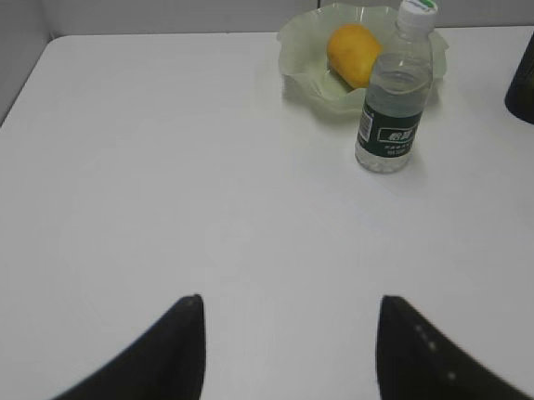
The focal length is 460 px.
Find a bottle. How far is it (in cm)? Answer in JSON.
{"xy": [400, 83], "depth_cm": 40.8}
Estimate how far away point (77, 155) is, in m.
0.50
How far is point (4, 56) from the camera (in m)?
0.54
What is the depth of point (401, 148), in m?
0.46
